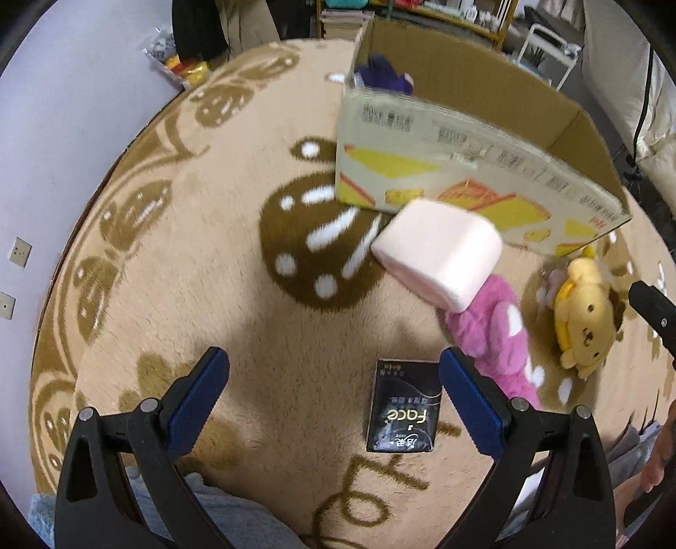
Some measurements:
Q: If I'm looking through this camera, how far away is the point at [213, 170]?
A. 11 cm
B. 22 cm
C. 6 cm
A: B
Q: If I'm looking through this camera, how far away is the point at [437, 429]?
A. 9 cm
B. 16 cm
C. 28 cm
D. 51 cm
A: B
Q: If I'm looking through this camera, how far away is the point at [376, 77]?
A. 24 cm
B. 13 cm
C. 7 cm
D. 4 cm
A: B
Q: If I'm looking through this camera, how far away is the point at [265, 193]?
A. 11 cm
B. 21 cm
C. 3 cm
D. 6 cm
A: B
Q: If I'm looking through this camera, how far away is the point at [378, 273]?
A. 20 cm
B. 10 cm
A: A
Q: If I'm looking through this camera, how far away is the point at [390, 473]?
A. 15 cm
B. 22 cm
A: A
Q: Work out how far the point at [427, 207] is from the camera's viewpoint.
A. 16 cm
B. 50 cm
C. 28 cm
A: A
Q: Measure how far the point at [265, 193] and the point at [390, 473] are from each other.
A. 25 cm
B. 37 cm
A: A
